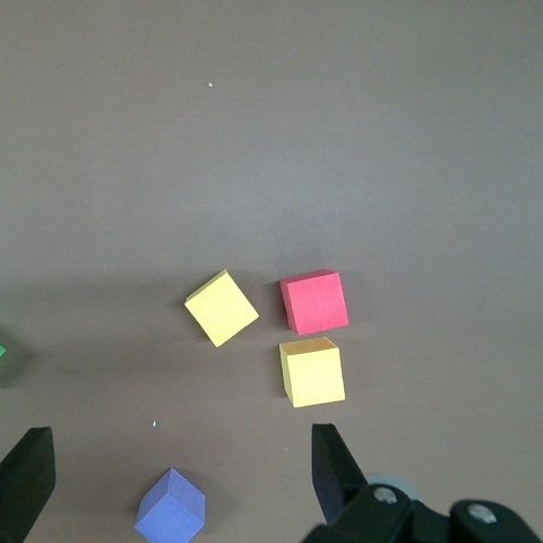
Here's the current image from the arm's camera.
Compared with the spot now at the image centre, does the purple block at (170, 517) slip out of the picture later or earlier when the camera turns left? Later.
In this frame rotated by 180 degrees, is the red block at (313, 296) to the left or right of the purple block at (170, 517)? Left.
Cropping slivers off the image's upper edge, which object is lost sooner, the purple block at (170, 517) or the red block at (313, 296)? The red block.
